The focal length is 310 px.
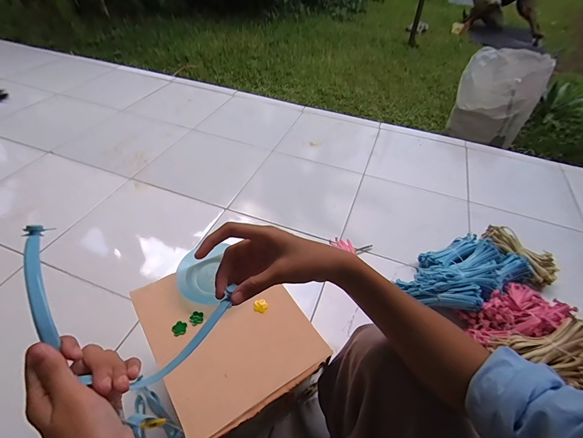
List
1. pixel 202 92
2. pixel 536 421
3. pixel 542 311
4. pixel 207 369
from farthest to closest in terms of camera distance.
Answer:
pixel 202 92
pixel 542 311
pixel 207 369
pixel 536 421

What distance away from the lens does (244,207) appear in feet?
7.82

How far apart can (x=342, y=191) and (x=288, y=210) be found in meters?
0.46

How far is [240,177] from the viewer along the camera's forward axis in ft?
4.51

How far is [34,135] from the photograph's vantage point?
58.55 inches

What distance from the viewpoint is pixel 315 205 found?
2211mm

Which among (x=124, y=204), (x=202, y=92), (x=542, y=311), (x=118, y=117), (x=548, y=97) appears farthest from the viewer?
(x=548, y=97)

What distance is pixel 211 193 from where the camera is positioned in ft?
4.49

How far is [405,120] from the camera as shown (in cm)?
204.9

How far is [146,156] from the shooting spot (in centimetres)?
118.2

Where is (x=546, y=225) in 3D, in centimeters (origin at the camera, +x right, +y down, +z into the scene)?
(85.0, 2.3, 103.8)

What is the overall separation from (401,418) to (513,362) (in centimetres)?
13.8

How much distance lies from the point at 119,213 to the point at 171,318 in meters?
0.70

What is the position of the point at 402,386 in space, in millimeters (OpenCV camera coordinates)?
(125, 189, 351)

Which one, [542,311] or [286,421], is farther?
[542,311]

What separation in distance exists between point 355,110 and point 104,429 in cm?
208.5

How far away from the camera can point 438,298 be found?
0.78 m

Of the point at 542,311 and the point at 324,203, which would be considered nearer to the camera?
the point at 542,311

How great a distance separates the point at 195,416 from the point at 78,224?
0.85 metres

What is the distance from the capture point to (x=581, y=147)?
1.64 metres

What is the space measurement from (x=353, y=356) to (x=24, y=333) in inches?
32.91

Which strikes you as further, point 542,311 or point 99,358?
point 542,311

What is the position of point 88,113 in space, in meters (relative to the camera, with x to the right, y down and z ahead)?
(-0.953, -0.493, 1.462)
